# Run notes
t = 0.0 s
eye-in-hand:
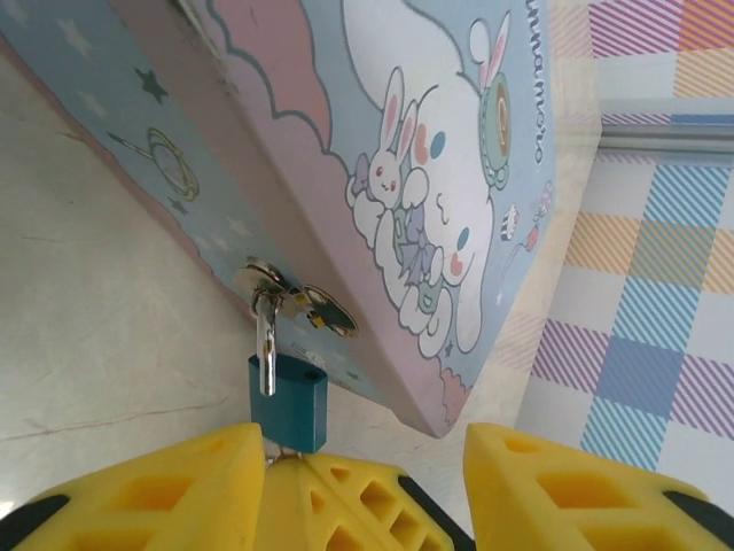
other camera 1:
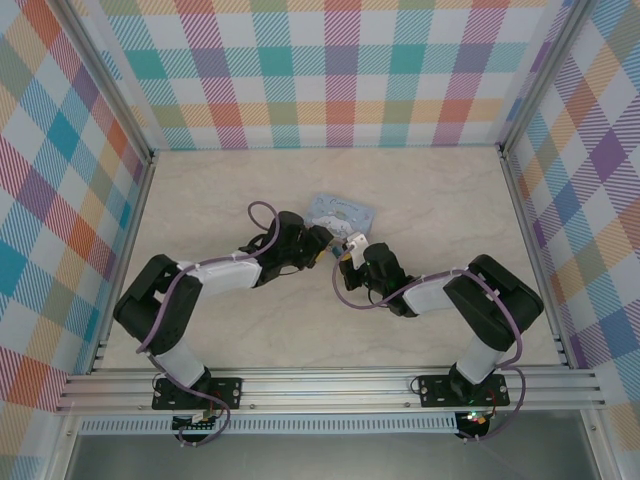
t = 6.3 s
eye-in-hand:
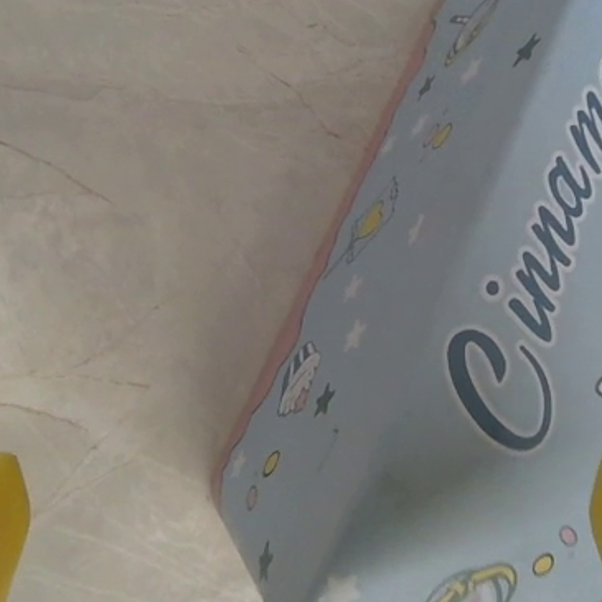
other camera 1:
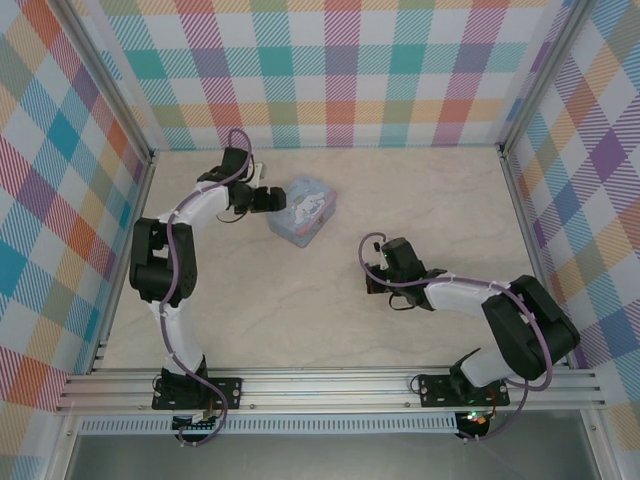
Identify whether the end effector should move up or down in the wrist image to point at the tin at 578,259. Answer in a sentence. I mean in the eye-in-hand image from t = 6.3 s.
It has to go up to point at the tin at 578,259.
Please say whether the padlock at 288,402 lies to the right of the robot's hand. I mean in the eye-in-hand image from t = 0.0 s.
no
